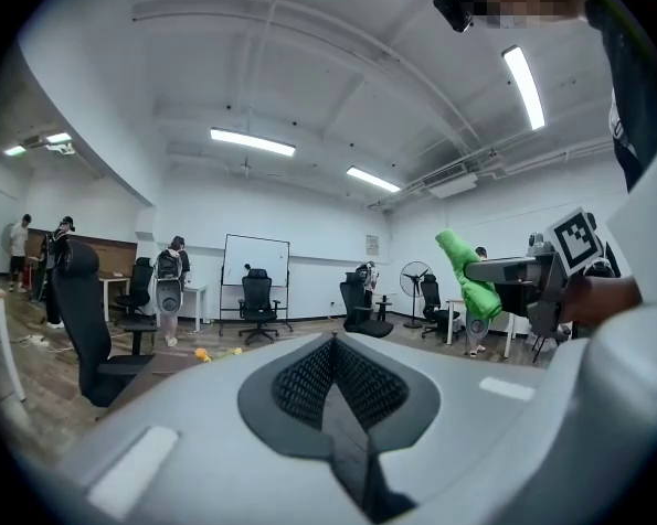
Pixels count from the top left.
Input: the depth at the spot at (200, 216)? Measure in m. Format: JSON
Output: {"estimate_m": 2.65}
Input: depth from camera for the spot at (421, 140)
Measure in m. Format: JSON
Output: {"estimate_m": 2.26}
Input: Who's closer to the camera, the spot at (335, 211) or the spot at (225, 276)? Format: JSON
Output: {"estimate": "spot at (225, 276)"}
Input: How far back from the lens is the spot at (253, 127)? Measure in m. Format: JSON
Output: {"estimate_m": 2.06}
Input: Depth of the spot at (392, 197) from the viewer? Measure in m. Format: JSON
Output: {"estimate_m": 3.72}
Input: Determine whether the spot at (208, 169) is positioned at a distance of less than 1.4 m from the camera. Format: JSON
Output: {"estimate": false}
